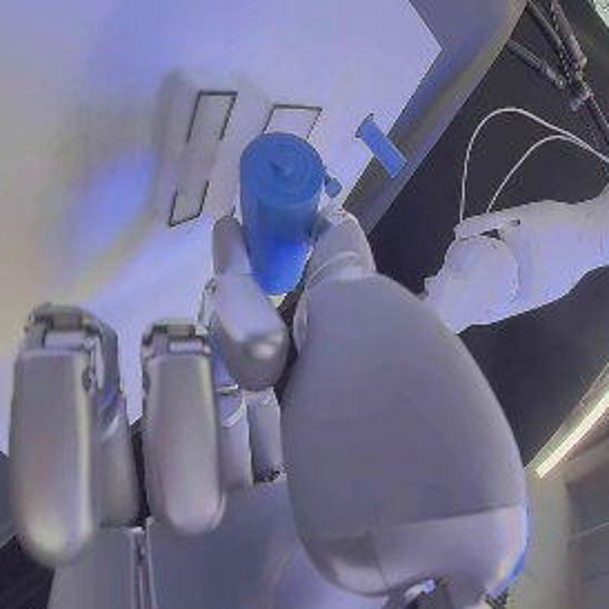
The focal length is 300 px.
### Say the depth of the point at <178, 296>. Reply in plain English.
Its depth is about 19.9 cm.

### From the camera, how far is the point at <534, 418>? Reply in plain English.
Somewhere near 85.4 cm.

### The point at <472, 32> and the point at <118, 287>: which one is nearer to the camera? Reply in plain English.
The closer one is the point at <118, 287>.

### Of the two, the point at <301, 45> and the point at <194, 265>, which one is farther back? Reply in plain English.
The point at <194, 265>, it's more distant.

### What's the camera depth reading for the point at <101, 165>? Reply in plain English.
The depth is 8.8 cm.

